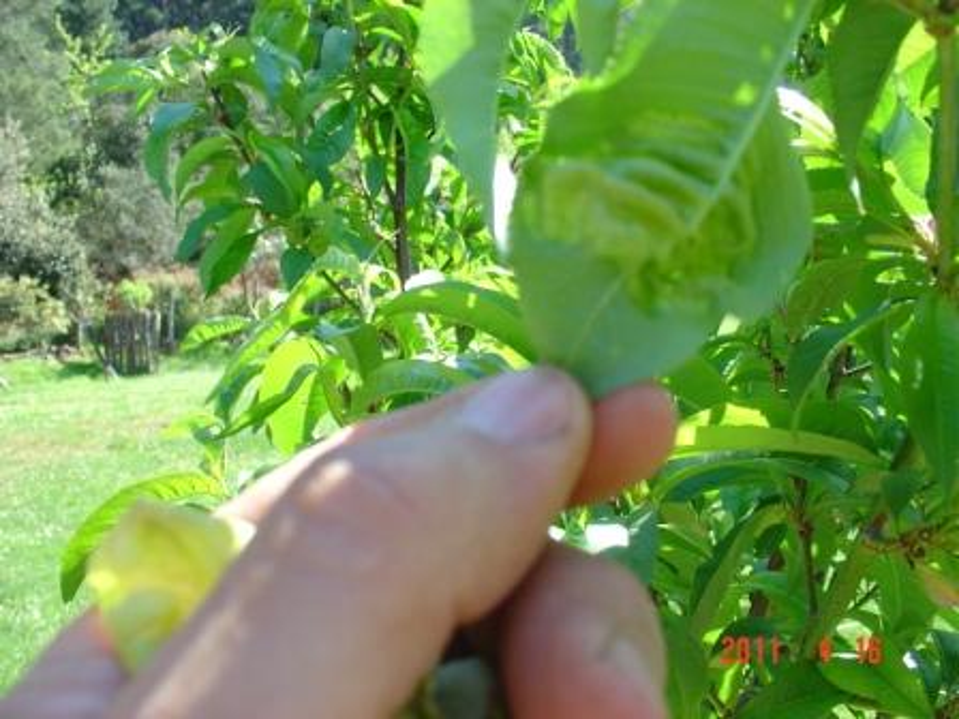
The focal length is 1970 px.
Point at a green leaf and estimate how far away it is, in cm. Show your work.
Pixel: (775, 444)
Edge pixels: (681, 444), (885, 463)
Apparent span = sqrt((885 - 681)**2 + (463 - 444)**2) = 205 px
Actual span ~ 9.0 cm
Depth = focal length * actual span / apparent span = 1970 * 9.0 / 205 = 86.5 cm
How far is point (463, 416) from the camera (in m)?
0.696
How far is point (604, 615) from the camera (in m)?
0.707
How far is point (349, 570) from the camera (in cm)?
64.3
